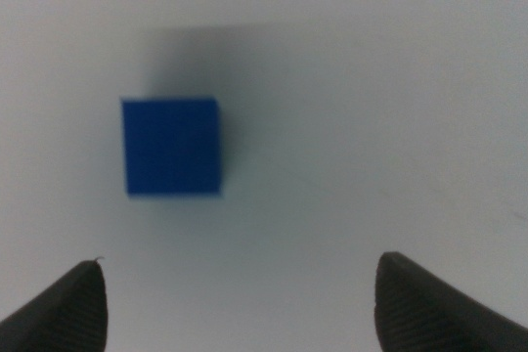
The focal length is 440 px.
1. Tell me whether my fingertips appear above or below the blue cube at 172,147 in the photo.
below
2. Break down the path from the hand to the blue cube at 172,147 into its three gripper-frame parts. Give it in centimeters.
3.2 to the left, 0.1 up, 11.6 forward
